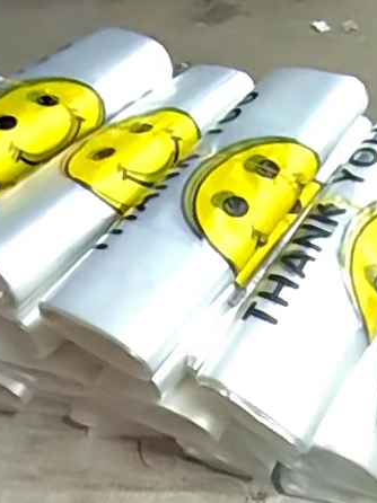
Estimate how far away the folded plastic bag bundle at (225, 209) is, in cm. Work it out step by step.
Edges: (332, 72), (97, 358)
Physical size: about 27.1 cm
Apparent size = sqrt((332 - 97)^2 + (358 - 72)^2) = 370 px
Focal length: about 690 px
Depth = focal length * physical size / apparent size = 690 * 27.1 / 370 = 50.5 cm
